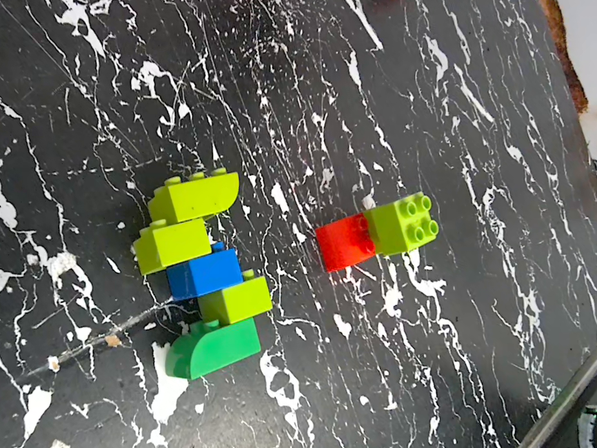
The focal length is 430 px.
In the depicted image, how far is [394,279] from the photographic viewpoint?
1.232 ft

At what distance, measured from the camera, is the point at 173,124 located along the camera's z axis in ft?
0.88

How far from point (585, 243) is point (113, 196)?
57.3 centimetres

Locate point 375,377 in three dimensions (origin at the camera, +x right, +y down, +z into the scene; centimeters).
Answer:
(5.4, 11.0, 33.9)

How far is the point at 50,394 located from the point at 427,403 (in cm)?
29.5

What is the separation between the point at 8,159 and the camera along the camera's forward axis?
7.85 inches

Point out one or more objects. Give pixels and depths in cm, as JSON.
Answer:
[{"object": "started letter", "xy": [201, 274], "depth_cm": 22.4}]

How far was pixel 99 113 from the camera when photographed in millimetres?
237

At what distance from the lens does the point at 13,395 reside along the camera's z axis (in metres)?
0.18

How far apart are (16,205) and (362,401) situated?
26.3 cm

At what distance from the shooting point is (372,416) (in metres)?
0.33

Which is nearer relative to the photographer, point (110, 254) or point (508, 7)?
point (110, 254)

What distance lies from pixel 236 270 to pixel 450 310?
24.5 centimetres

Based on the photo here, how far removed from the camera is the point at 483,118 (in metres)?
0.51

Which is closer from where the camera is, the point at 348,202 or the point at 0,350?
the point at 0,350

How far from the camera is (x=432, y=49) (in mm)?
477

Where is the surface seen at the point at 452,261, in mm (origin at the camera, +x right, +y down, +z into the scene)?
(131, 34, 432)

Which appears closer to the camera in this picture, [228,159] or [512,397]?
[228,159]
